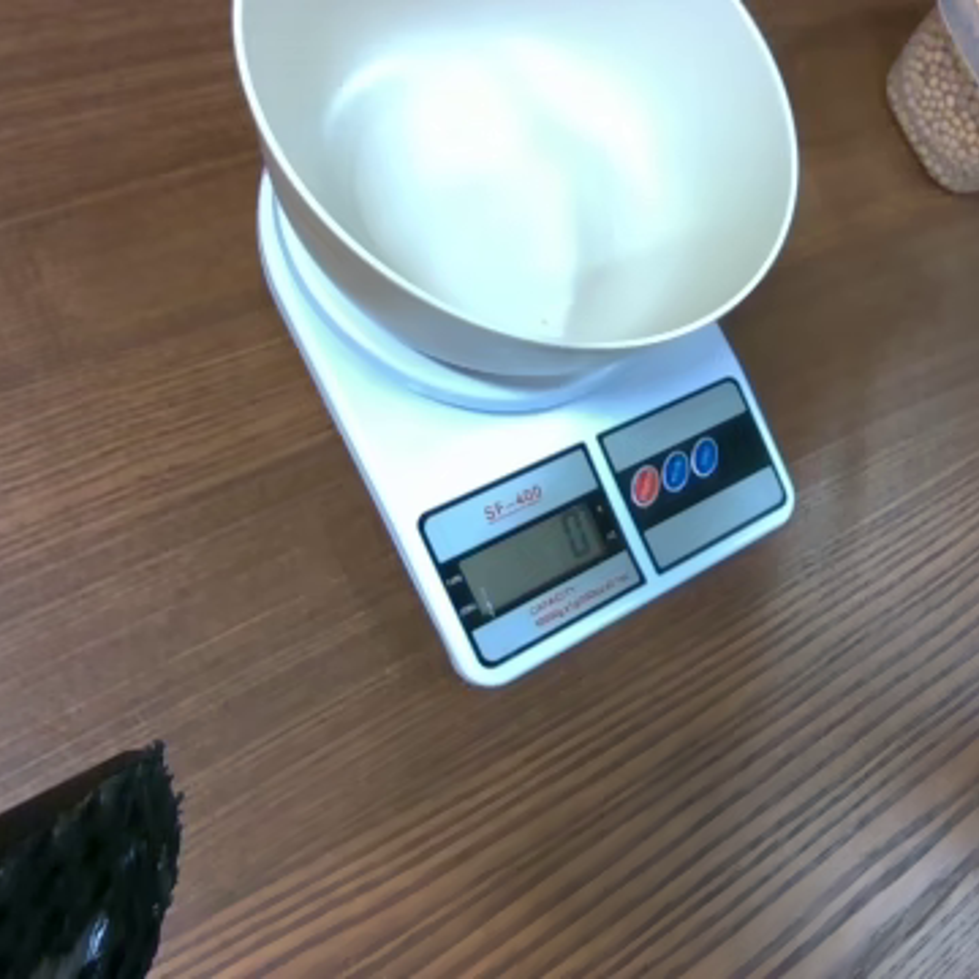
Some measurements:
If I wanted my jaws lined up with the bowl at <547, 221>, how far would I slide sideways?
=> 2.0 centimetres to the left.
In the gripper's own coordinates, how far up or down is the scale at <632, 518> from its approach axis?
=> 7.6 centimetres down.
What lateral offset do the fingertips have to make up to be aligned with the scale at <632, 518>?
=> 1.0 centimetres to the right.
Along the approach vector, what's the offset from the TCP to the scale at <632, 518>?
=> 21.1 centimetres.
